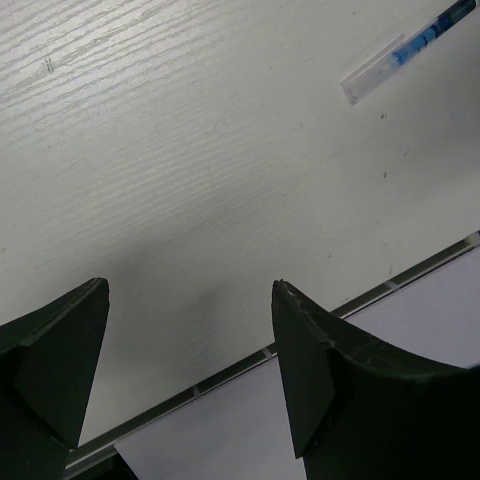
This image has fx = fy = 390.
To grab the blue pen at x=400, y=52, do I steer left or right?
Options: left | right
right
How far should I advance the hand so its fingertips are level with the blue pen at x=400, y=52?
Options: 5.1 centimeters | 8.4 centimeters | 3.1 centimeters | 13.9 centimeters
13.9 centimeters
